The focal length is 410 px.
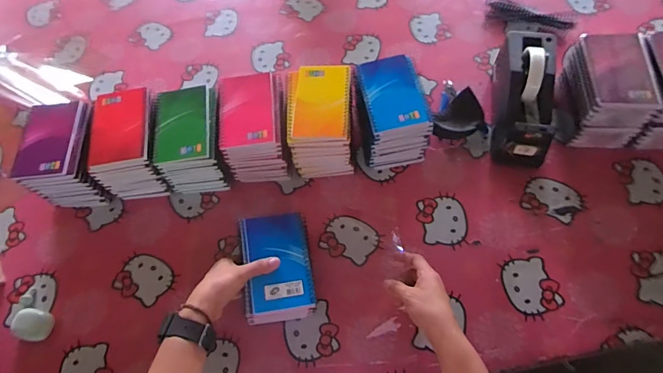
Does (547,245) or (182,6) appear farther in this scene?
(182,6)

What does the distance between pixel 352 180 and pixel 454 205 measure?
0.550 ft

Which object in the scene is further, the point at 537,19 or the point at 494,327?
the point at 537,19

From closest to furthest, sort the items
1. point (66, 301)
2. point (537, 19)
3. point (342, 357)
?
point (342, 357) → point (66, 301) → point (537, 19)

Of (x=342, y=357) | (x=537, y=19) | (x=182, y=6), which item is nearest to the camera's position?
(x=342, y=357)

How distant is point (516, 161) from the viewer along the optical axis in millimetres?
646

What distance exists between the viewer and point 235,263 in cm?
55.1

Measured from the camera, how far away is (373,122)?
59.5 centimetres

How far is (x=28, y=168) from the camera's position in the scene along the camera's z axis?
598 mm

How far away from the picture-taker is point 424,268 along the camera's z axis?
0.540 meters

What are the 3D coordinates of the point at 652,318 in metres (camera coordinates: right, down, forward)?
(0.437, 0.180, 0.554)

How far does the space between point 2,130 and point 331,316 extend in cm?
71.3

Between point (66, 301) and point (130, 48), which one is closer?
point (66, 301)

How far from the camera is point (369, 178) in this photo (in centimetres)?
66.9

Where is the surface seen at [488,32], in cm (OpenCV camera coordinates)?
(30.2, -29.8, 78.5)

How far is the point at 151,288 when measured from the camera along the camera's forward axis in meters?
0.612

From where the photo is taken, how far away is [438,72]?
2.452 feet

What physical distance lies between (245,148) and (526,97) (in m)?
0.428

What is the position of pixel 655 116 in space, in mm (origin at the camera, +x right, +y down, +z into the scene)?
(466, -100, 585)

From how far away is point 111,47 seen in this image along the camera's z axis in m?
0.831

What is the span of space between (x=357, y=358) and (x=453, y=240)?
22.2cm

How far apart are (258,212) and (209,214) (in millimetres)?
80

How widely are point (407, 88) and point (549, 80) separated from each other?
0.216 m
